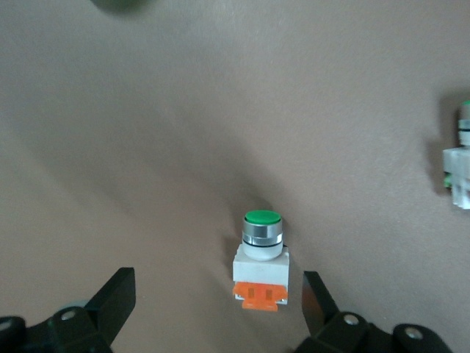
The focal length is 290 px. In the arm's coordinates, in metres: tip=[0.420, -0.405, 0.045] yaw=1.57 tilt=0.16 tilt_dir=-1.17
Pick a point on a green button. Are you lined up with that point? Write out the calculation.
Green button: at (260, 259)
Where the gripper would land: (234, 250)
Gap right in the image ≈ 0.022 m
Gap up in the image ≈ 0.007 m, ignoring height (the point only appears below the landing spot because of the viewpoint)
Image right, in the arm's axes = (cos(yaw), sin(yaw)) = (cos(1.57), sin(1.57)) = (0.001, 1.000)
Image up, in the arm's axes = (-sin(yaw), cos(yaw)) = (-1.000, 0.001)
Move = gap right × image right + gap up × image up = 0.022 × (0.001, 1.000) + 0.007 × (-1.000, 0.001) = (-0.007, 0.022) m
New position = tip + move = (0.420, -0.405) + (-0.007, 0.022) = (0.413, -0.383) m
Length of the move = √((-0.007)² + 0.022²) = 0.023 m
Lined up (within 0.02 m)? 0.023 ≥ 0.02, so no
